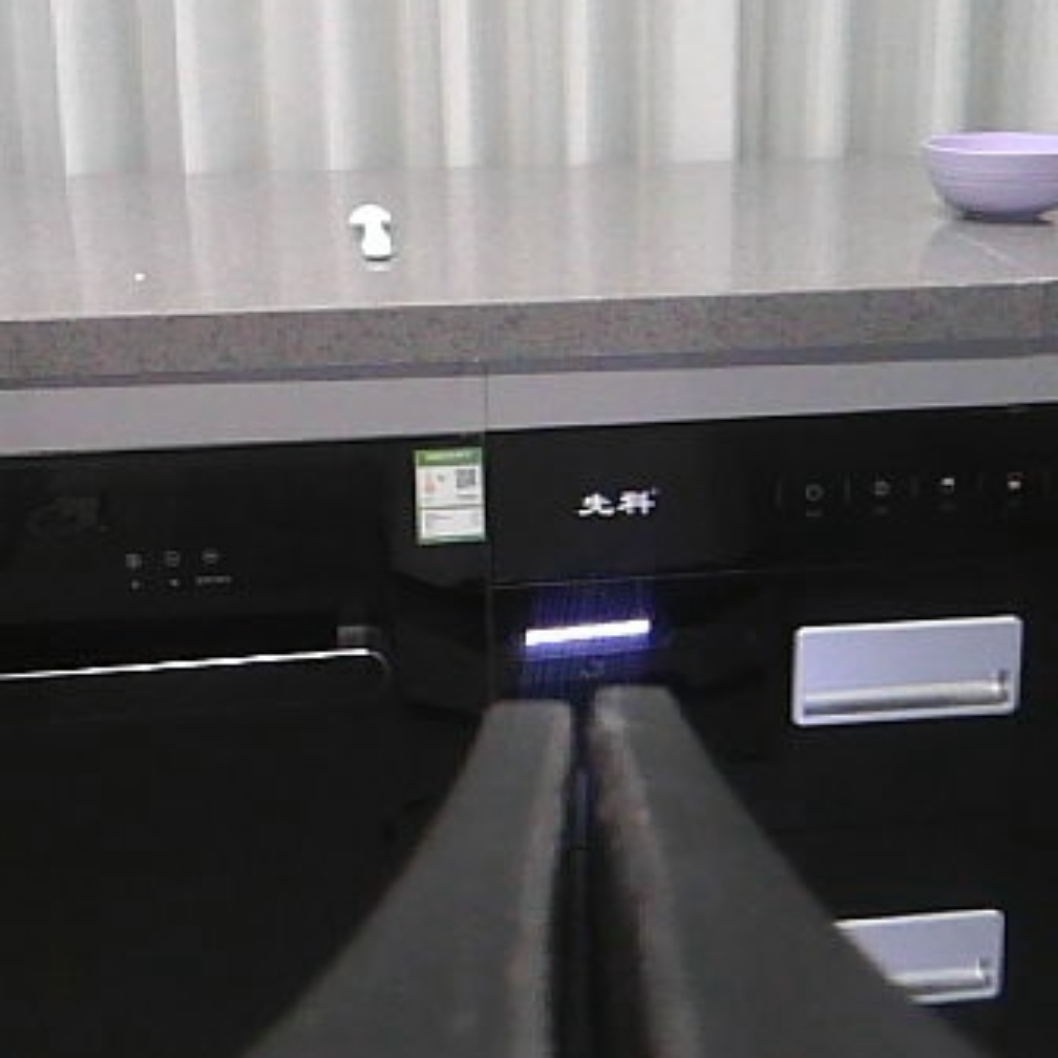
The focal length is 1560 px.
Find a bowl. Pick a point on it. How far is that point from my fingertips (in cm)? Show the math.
Where the fingertips would meet: pixel (572, 795), depth ≈ 12.0 cm
Bowl: pixel (999, 174), depth ≈ 120.4 cm
Forward = object depth - fingertip depth = 120.4 - 12.0 = 108.4 cm
Right of the fingertips ≈ 33.1 cm
Down from the fingertips ≈ -20.8 cm
Total distance = √(forward² + right² + down²) = √(108.4² + 33.1² + (-20.8)²) = 115.2 cm
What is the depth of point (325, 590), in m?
1.024
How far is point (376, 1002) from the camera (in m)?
0.077
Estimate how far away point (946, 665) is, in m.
1.088
